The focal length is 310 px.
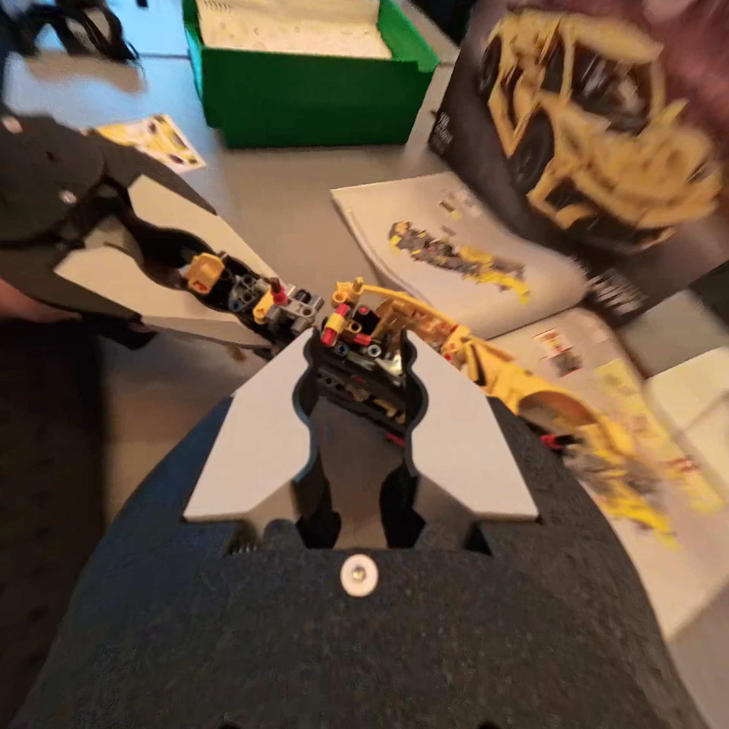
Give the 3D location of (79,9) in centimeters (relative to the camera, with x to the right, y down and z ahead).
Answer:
(-40.0, -49.8, 42.9)

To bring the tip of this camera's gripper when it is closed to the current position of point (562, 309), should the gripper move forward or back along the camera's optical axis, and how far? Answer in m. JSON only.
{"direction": "forward", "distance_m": 0.181}

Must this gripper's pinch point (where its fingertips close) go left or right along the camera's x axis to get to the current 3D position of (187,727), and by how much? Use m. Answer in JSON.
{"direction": "left", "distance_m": 0.020}

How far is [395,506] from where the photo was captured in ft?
0.78

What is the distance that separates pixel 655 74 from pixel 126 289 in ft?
1.43

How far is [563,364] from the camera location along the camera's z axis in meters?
0.30

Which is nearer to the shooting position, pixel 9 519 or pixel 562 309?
pixel 9 519

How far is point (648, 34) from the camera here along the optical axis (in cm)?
25.6

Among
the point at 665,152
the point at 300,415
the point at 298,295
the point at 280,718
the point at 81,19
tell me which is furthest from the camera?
the point at 81,19

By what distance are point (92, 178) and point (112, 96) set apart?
1.364 feet

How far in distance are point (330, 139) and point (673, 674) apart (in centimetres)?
53.5

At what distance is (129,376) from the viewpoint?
25.3 centimetres

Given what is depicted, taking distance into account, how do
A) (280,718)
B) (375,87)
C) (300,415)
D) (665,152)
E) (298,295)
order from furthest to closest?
(375,87), (665,152), (298,295), (300,415), (280,718)

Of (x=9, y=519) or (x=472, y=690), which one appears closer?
(x=472, y=690)

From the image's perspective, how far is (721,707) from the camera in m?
0.21

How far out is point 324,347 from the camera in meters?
0.15

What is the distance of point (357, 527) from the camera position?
229 millimetres

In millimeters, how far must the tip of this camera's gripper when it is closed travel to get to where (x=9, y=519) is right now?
242

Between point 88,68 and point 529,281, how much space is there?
2.144 ft

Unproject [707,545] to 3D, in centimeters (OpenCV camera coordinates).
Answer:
(29.0, 15.3, 25.9)

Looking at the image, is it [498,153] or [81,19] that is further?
[81,19]

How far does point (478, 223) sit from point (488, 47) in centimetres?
19.0

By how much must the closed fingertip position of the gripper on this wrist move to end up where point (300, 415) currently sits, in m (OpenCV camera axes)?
(-0.017, 0.030, -0.066)

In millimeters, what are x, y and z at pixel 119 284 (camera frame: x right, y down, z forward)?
(-121, -39, 150)

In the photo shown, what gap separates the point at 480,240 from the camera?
1.261 feet

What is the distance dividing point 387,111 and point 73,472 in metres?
0.52

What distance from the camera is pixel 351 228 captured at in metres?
0.36
